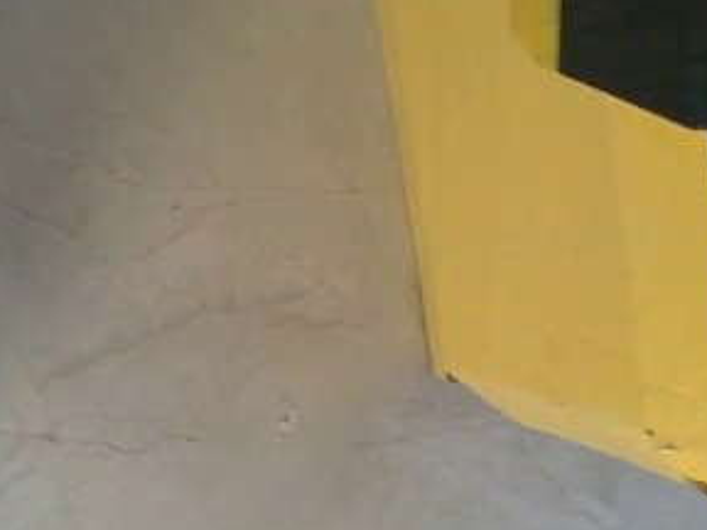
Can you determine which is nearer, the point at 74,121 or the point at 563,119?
the point at 563,119

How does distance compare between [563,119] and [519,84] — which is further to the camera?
[519,84]

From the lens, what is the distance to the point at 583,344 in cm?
25.6

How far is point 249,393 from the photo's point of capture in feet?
1.14

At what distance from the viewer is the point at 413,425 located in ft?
1.27

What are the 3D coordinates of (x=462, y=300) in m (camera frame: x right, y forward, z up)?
(0.038, 0.342, -0.012)

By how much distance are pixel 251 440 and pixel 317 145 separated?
113 mm

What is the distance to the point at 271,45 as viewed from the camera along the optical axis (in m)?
0.36

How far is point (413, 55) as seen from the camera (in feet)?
1.16

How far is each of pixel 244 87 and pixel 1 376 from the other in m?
0.14

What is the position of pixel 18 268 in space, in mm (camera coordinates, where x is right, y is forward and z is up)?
(-107, 302, -1)

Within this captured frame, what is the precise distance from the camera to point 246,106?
35.2 centimetres

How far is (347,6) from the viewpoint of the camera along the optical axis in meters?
0.38

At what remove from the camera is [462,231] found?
1.087 ft

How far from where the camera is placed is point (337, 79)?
0.38 meters

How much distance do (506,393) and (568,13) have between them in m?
0.15

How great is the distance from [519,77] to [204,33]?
0.422 ft

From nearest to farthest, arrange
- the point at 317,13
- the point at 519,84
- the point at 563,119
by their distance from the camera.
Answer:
the point at 563,119, the point at 519,84, the point at 317,13

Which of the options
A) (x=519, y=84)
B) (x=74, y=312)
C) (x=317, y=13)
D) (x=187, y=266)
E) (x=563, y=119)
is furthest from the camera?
(x=317, y=13)

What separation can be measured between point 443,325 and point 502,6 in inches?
5.35

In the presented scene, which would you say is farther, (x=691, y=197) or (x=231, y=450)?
(x=231, y=450)

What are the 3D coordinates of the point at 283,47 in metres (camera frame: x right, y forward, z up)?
(-0.027, 0.363, 0.082)
